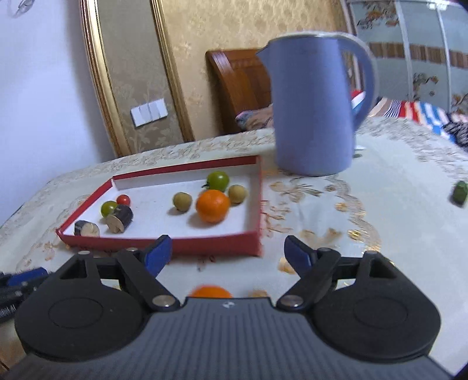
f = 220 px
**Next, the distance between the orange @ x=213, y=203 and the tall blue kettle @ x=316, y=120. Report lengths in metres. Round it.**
A straight line from the orange @ x=213, y=203 to the tall blue kettle @ x=316, y=120 would be 0.20 m long.

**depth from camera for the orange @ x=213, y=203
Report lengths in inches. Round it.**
The orange @ x=213, y=203 has a depth from the camera of 11 in.

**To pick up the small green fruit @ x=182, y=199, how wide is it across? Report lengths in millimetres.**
To grasp the small green fruit @ x=182, y=199, the gripper must open about 28 mm.

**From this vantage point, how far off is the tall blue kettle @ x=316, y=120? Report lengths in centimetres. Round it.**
The tall blue kettle @ x=316, y=120 appears at a camera distance of 31 cm.

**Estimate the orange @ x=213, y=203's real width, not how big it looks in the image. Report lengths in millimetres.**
In reality, the orange @ x=213, y=203 is 42 mm wide.

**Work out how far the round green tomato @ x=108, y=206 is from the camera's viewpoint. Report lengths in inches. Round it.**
Seen from the camera, the round green tomato @ x=108, y=206 lies at a depth of 13 in.

